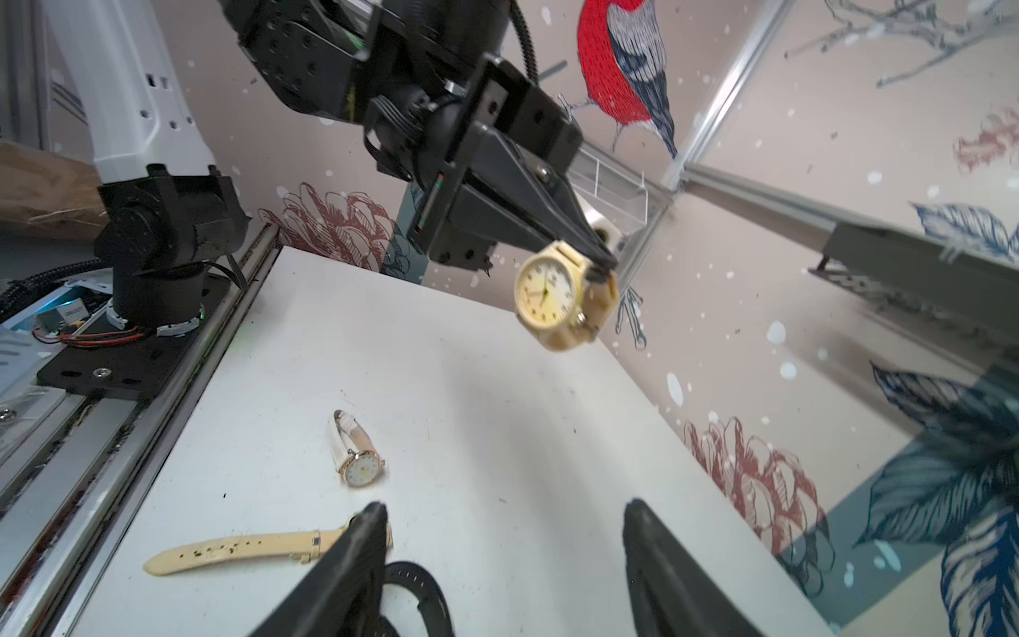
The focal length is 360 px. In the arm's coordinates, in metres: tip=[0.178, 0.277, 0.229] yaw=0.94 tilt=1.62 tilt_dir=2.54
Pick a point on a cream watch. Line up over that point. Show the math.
Cream watch: at (557, 298)
Where the gripper would land: below the image
Error right in the image ≈ 0.006 m
Error up in the image ≈ 0.079 m
Image right, in the arm's axes = (cos(yaw), sin(yaw)) = (cos(0.94), sin(0.94)) = (0.590, 0.808)
Image up, in the arm's axes = (-sin(yaw), cos(yaw)) = (-0.808, 0.590)
Move = error right × image right + error up × image up = 0.006 × (0.590, 0.808) + 0.079 × (-0.808, 0.590) = (-0.060, 0.051) m
New position = tip + move = (0.178, 0.277) + (-0.060, 0.051) = (0.118, 0.328) m
Distance to move = √((-0.060)² + 0.051²) = 0.079 m
Already lined up (within 0.02 m)? 0.079 ≥ 0.02, so no
